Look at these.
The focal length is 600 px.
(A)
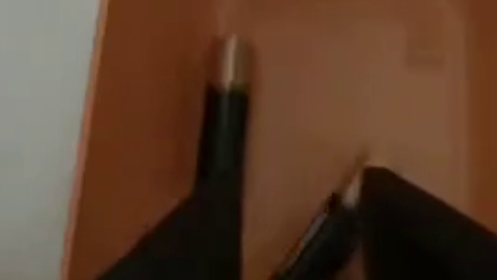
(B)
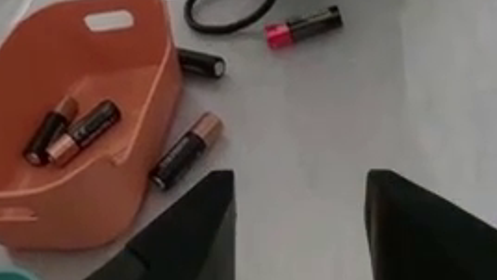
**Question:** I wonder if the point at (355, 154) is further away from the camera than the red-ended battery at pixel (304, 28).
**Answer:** no

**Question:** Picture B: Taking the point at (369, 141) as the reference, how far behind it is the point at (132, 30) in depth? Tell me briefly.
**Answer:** 63 mm.

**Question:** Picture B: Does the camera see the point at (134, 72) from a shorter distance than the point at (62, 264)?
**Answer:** no

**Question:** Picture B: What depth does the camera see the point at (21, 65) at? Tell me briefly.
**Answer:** I'd say 361 mm.

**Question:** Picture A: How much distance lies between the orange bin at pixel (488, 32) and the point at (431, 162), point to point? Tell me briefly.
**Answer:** roughly 39 mm

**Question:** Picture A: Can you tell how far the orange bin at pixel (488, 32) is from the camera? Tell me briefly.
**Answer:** Approximately 161 mm.

